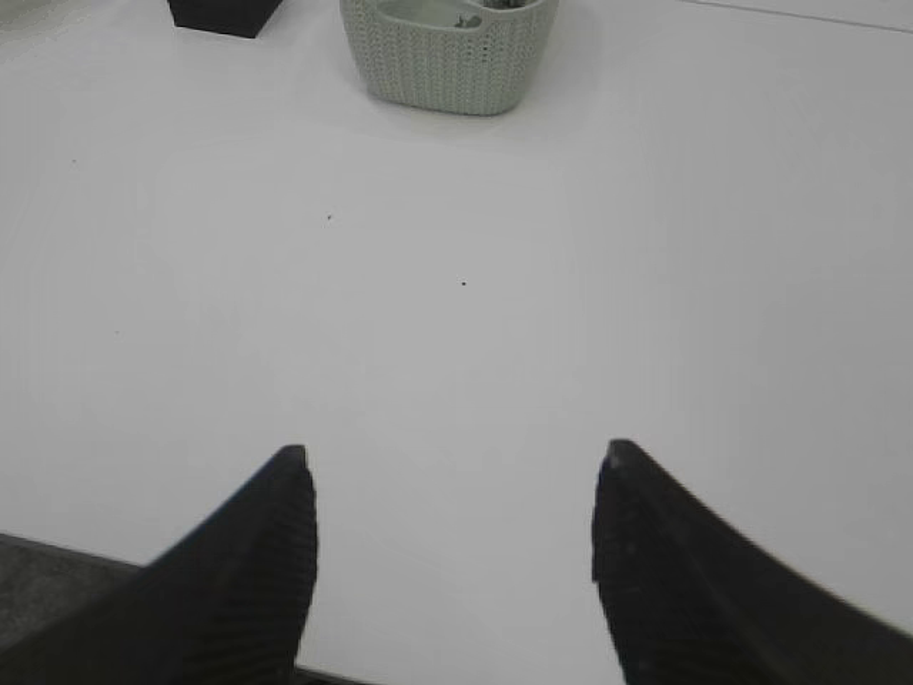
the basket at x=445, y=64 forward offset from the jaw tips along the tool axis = 16 inches
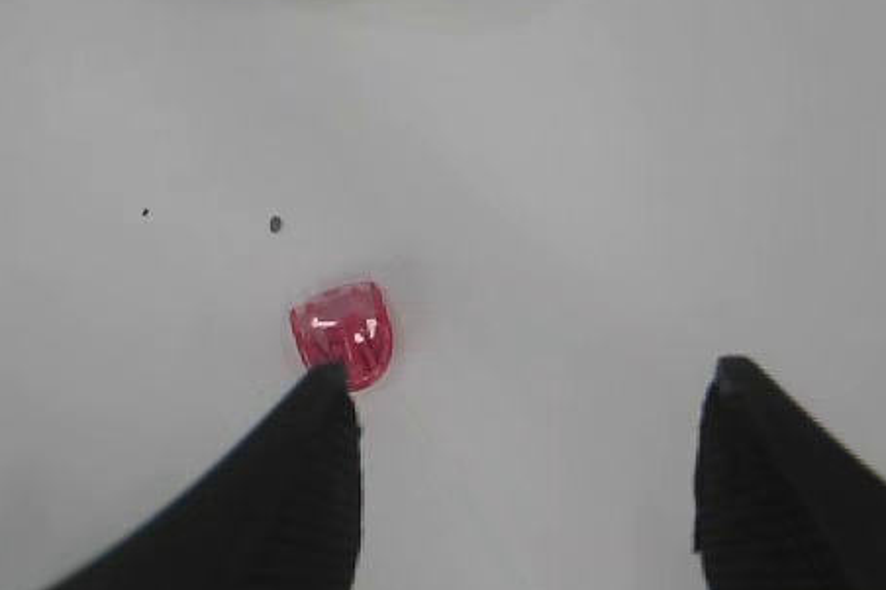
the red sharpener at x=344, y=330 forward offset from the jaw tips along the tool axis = 9 inches
